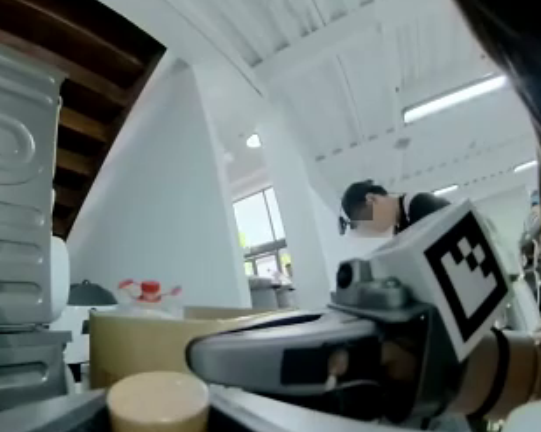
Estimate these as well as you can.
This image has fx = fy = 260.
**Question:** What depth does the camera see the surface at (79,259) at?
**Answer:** 168.9 centimeters.

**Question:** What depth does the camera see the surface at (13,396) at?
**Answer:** 25.9 centimeters.

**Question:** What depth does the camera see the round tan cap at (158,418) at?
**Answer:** 6.2 centimeters.

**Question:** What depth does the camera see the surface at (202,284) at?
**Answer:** 120.1 centimeters.

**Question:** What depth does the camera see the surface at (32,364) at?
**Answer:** 32.1 centimeters.

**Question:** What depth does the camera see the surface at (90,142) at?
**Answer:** 143.7 centimeters.

